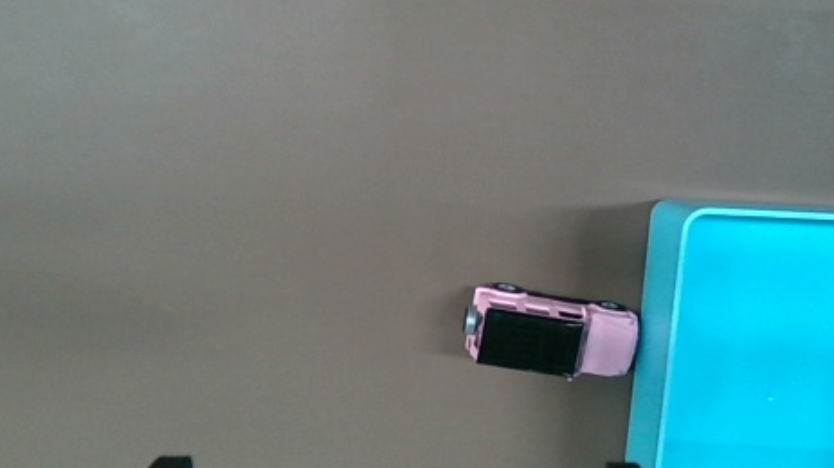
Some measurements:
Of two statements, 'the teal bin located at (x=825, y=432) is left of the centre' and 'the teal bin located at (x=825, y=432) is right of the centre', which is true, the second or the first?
The second

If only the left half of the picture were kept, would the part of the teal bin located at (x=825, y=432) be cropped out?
Yes

